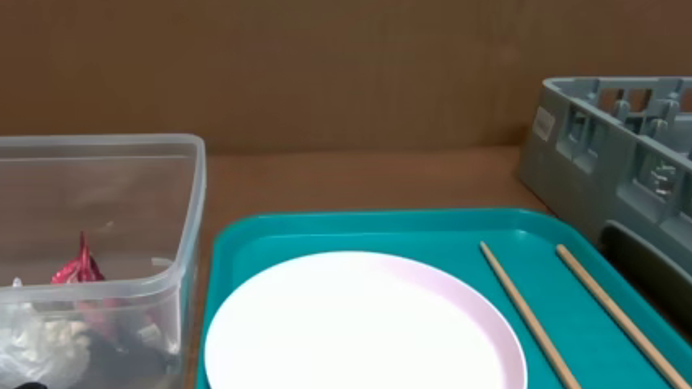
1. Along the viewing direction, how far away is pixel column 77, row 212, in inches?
15.0
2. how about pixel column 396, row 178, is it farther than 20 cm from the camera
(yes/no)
Yes.
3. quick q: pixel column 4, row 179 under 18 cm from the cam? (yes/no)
No.
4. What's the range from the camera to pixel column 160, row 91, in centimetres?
55.7
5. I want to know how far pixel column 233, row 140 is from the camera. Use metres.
0.596
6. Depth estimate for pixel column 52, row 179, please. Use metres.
0.368
